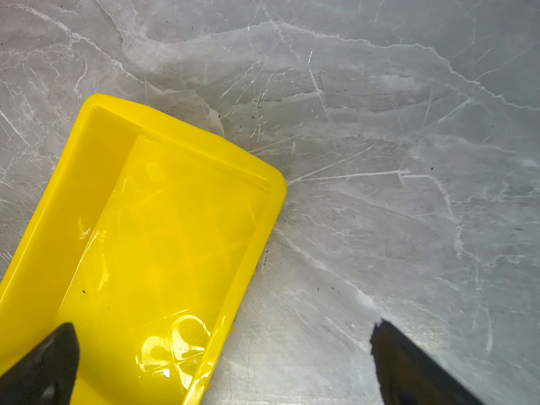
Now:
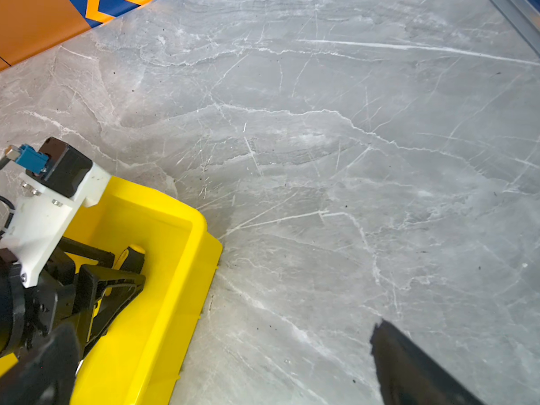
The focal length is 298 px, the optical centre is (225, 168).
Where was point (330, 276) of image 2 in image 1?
[404, 243]
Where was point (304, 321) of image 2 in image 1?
[371, 287]
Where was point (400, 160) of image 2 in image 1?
[506, 119]
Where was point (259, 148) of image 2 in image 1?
[328, 86]
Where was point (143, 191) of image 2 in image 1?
[203, 137]
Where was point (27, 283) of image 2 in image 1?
moved
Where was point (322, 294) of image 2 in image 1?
[393, 261]
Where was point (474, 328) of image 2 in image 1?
out of view
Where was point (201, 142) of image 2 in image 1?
[253, 70]
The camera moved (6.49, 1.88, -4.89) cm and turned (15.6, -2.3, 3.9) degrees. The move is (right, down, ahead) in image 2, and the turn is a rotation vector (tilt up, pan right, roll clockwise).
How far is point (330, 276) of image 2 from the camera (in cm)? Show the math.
Same point in image 1: (404, 243)
Lens distortion: small, but non-square pixels can throw off triangulation
Estimated depth: about 25.3 cm
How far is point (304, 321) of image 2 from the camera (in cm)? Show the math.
Same point in image 1: (371, 287)
Lens distortion: small, but non-square pixels can throw off triangulation
Estimated depth: about 24.6 cm
